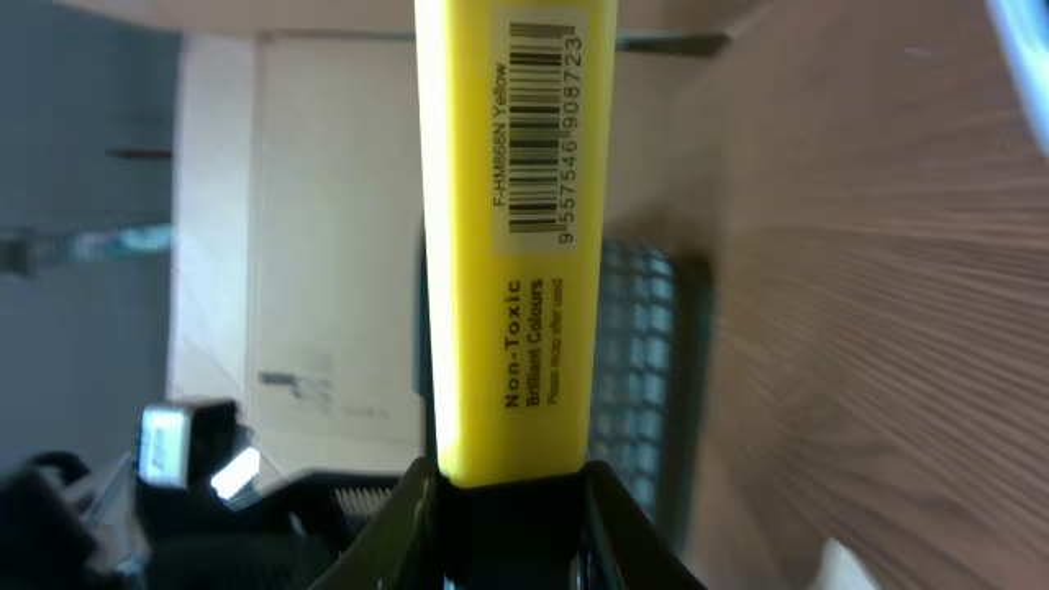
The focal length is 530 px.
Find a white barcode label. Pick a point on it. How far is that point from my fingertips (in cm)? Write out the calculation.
Where the fingertips would meet: at (518, 488), depth ≈ 9.5 cm
White barcode label: at (536, 31), depth ≈ 6.6 cm
Ahead = object depth − fingertip depth = 6.6 − 9.5 = -2.9 cm
Right of the fingertips ≈ 0.2 cm
Down from the fingertips ≈ -6.8 cm
Straight-line distance = √(ahead² + right² + down²) = √((-2.9)² + 0.2² + (-6.8)²) = 7.4 cm
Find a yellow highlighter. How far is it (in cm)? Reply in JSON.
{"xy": [515, 56], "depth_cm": 6.6}
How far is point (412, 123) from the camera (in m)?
0.839
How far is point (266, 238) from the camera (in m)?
0.884
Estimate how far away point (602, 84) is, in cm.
7.0
